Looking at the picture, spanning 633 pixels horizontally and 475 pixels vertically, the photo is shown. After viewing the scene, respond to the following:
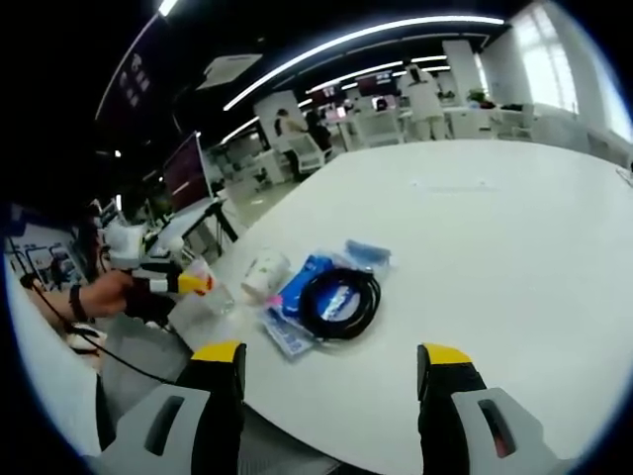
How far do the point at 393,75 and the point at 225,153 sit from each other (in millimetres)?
4046

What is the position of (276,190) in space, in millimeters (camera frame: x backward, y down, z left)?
(-3572, -1027, 868)

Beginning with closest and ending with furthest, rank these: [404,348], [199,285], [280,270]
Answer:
[404,348] < [199,285] < [280,270]

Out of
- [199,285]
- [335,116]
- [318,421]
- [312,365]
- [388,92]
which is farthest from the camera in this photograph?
[335,116]

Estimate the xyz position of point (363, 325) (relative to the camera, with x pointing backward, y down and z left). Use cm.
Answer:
(-24.2, 9.4, -4.7)

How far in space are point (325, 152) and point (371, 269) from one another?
9.002 feet

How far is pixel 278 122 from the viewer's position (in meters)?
2.929

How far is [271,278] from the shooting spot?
355 mm

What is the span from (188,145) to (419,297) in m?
0.757

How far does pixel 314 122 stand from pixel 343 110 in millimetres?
825

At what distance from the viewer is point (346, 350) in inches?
9.35

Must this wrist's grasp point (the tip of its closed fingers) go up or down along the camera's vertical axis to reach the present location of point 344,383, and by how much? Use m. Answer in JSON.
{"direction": "down", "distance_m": 0.099}

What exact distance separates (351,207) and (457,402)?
520mm

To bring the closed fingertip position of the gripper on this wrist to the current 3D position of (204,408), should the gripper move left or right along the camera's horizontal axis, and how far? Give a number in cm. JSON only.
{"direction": "left", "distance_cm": 5.4}

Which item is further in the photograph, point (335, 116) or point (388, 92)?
point (335, 116)

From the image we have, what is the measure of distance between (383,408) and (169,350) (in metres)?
0.421

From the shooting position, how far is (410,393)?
0.545ft

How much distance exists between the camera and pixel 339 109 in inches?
120.97

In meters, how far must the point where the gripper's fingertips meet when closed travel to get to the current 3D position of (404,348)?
0.132

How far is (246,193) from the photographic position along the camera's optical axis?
4.235m

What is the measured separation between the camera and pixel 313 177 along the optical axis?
92.9cm

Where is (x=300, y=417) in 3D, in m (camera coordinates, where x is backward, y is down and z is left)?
(-0.181, 0.193, 0.029)

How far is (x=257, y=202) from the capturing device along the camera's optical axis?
3.453 metres

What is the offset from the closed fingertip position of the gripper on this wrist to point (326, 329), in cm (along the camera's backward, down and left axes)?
(-12.0, 4.6, 0.9)

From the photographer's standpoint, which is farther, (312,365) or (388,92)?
(388,92)

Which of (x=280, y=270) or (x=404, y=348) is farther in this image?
(x=280, y=270)

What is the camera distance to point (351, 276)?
302 mm
